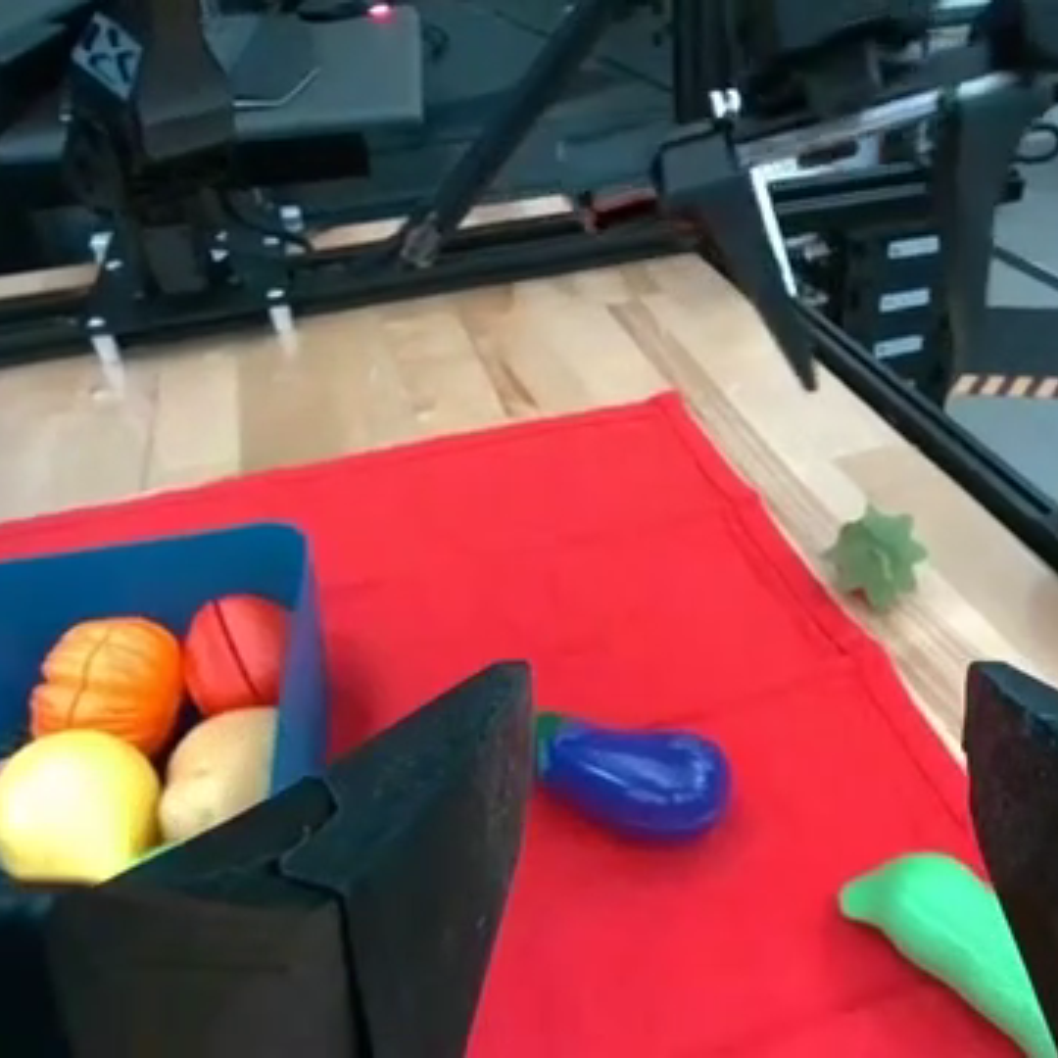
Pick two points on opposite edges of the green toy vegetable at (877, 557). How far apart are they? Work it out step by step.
Real span ≈ 3.7 cm
Opposite edges: (854, 592), (907, 514)
Span in the image = √((907 - 854)² + (592 - 514)²) = 94 px
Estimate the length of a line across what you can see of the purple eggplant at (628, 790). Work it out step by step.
Real span ≈ 3.0 cm
Opposite edges: (622, 833), (636, 734)
Span in the image = √((636 - 622)² + (833 - 734)²) = 100 px
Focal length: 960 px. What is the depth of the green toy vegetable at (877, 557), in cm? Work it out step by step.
Distance from the camera = focal length × real span / span in the image = 960 × 3.7 / 94 = 37.8 cm
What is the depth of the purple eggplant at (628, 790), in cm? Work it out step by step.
Distance from the camera = focal length × real span / span in the image = 960 × 3.0 / 100 = 28.8 cm
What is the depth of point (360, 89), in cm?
90.5
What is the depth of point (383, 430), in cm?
51.7
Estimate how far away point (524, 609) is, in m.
0.39
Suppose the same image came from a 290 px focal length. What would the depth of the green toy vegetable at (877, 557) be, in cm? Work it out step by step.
Distance from the camera = focal length × real span / span in the image = 290 × 3.7 / 94 = 11.4 cm
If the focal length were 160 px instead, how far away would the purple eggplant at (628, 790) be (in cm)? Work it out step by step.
Distance from the camera = focal length × real span / span in the image = 160 × 3.0 / 100 = 4.8 cm
